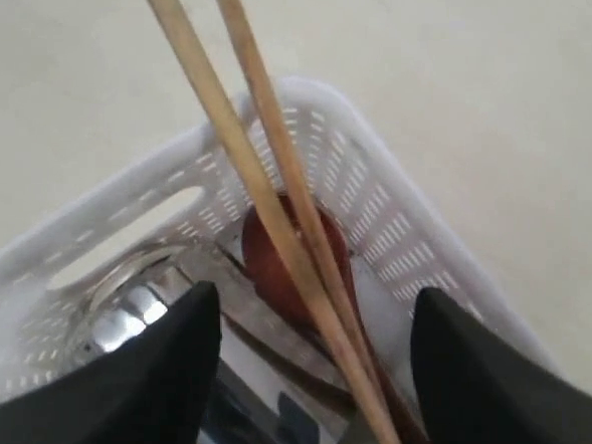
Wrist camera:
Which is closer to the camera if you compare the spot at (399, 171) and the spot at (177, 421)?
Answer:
Pretty sure it's the spot at (177, 421).
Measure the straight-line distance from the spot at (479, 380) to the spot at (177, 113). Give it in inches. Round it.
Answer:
Just about 7 in.
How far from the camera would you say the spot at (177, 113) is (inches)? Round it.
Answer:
About 9 in from the camera.
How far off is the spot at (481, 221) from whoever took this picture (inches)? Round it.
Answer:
Somewhere near 8 in.
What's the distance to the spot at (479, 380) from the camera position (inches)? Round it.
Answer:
3 in, roughly.
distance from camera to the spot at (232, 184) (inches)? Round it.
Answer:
The camera is 7 in from the spot at (232, 184).
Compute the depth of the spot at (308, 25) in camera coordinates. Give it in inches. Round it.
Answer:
I'd estimate 9 in.
